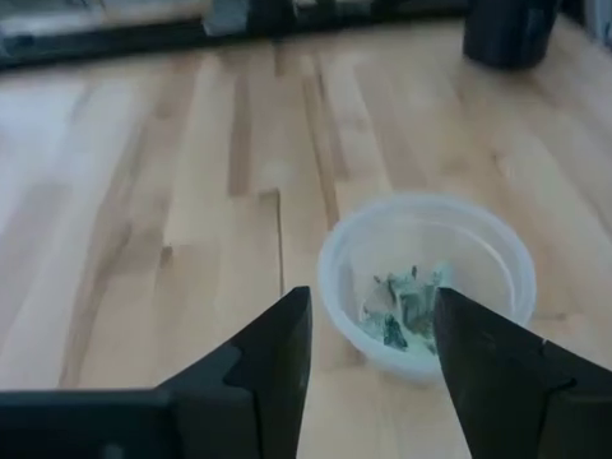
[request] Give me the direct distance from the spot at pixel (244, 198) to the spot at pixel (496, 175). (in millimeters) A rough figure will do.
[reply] Roughly 217 millimetres in a straight line.
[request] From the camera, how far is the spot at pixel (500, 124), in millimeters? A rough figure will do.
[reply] The depth is 388 millimetres.
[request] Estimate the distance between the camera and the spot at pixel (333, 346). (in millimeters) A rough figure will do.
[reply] About 256 millimetres.
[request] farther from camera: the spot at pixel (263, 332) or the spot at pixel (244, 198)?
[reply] The spot at pixel (244, 198) is more distant.
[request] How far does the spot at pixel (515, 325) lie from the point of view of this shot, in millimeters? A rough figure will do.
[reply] That's 78 millimetres.
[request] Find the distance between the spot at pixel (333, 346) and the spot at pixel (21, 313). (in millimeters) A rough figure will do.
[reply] My estimate is 226 millimetres.
